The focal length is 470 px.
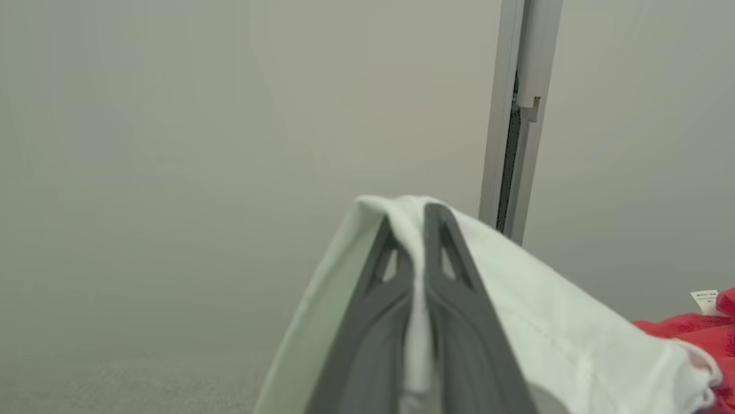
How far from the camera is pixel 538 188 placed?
0.640 metres

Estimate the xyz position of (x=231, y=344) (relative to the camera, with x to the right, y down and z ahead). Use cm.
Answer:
(-18.8, 19.1, 67.5)

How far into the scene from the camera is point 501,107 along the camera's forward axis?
1.916 ft

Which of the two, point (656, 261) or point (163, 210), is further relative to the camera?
point (656, 261)

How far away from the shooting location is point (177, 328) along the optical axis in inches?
26.02

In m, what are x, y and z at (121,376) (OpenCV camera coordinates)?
(-0.164, 0.113, 0.332)

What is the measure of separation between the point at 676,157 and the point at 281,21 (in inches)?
22.62

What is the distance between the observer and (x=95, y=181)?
1.895ft

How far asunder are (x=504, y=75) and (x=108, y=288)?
1.876ft

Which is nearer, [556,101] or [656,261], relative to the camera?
[556,101]

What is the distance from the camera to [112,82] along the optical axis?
1.759 feet

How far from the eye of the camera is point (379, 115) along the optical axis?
1.876 ft

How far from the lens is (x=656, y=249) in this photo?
690mm

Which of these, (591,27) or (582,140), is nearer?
(591,27)

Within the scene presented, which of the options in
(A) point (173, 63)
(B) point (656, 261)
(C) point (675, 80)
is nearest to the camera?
(A) point (173, 63)

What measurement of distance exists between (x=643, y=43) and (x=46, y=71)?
71.0 cm

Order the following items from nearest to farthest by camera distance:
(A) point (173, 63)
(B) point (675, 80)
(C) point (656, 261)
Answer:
1. (A) point (173, 63)
2. (B) point (675, 80)
3. (C) point (656, 261)

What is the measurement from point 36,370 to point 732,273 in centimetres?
92.6

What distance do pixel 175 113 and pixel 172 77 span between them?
41 millimetres

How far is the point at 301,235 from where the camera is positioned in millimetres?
625

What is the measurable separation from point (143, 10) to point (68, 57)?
0.097 metres

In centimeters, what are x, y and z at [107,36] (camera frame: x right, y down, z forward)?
(-27.7, -18.2, 51.8)

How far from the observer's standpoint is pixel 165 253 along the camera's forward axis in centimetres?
61.9
